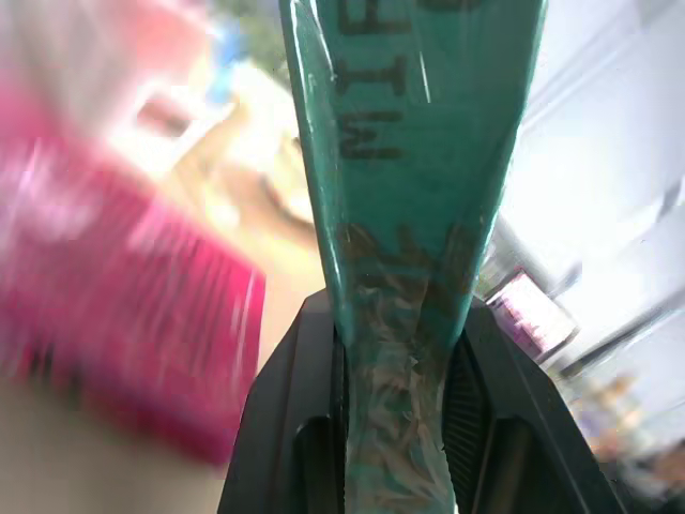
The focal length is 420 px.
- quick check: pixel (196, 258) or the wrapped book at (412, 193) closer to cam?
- Going with the wrapped book at (412, 193).
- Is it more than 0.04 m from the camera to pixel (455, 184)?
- Yes.
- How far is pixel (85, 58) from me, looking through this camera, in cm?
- 29.5 cm from the camera.
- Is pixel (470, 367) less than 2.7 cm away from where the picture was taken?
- No.
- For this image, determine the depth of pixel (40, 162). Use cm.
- About 20.7 cm.
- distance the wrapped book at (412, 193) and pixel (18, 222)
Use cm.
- Looks like 18.4 cm.
